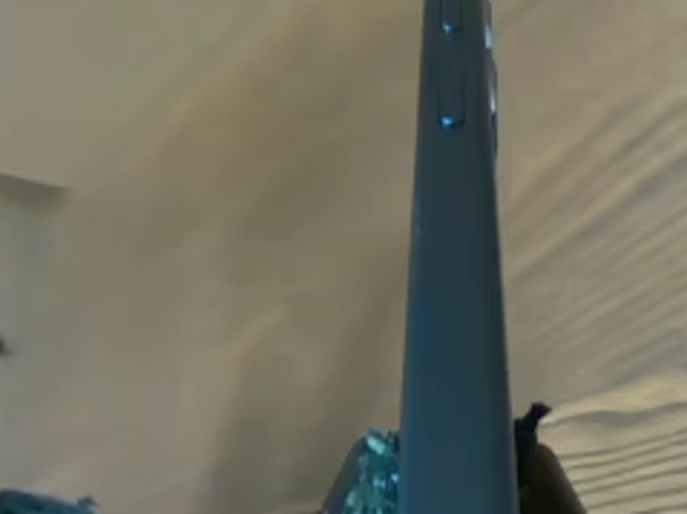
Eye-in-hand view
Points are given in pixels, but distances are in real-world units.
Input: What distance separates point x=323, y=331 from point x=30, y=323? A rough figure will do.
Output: Roughly 552 mm in a straight line.
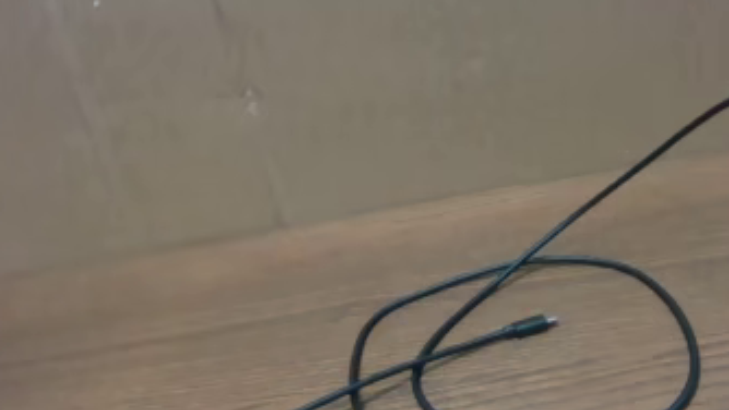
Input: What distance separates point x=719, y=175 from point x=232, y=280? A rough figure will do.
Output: Roughly 392 mm in a straight line.
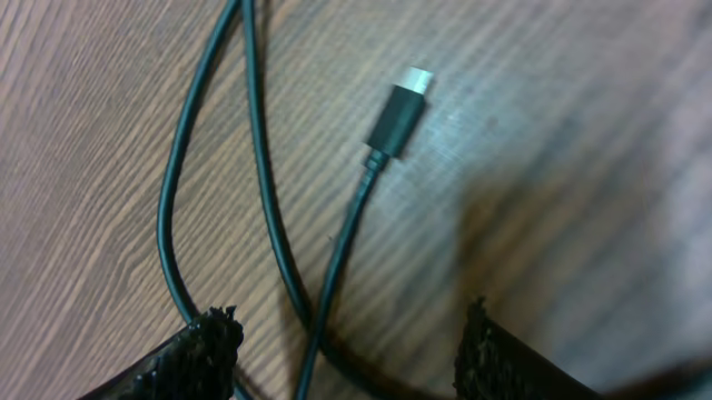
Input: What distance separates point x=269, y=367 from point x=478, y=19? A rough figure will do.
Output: Roughly 133 mm in a straight line.
